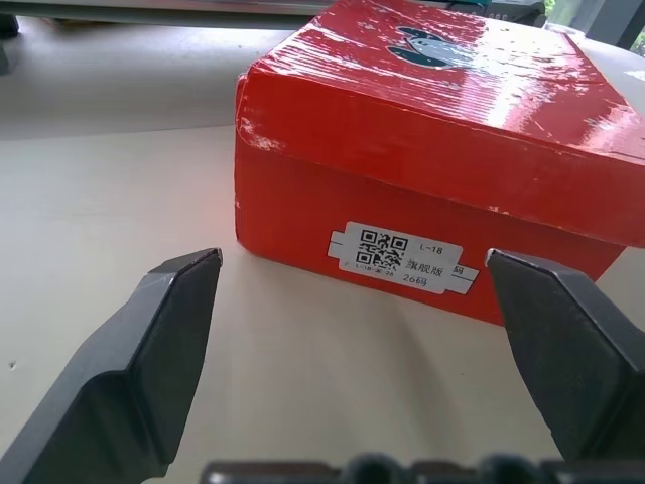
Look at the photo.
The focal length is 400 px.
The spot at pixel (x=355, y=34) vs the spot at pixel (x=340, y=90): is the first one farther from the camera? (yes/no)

Yes

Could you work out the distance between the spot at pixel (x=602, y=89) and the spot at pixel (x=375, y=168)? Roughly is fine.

11 centimeters

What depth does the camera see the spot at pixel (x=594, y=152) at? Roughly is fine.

12 centimeters

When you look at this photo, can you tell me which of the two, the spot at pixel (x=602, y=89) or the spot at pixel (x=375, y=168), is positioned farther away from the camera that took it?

The spot at pixel (x=602, y=89)

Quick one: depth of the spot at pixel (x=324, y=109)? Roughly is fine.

13 centimeters

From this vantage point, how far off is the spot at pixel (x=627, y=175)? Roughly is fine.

12 centimeters

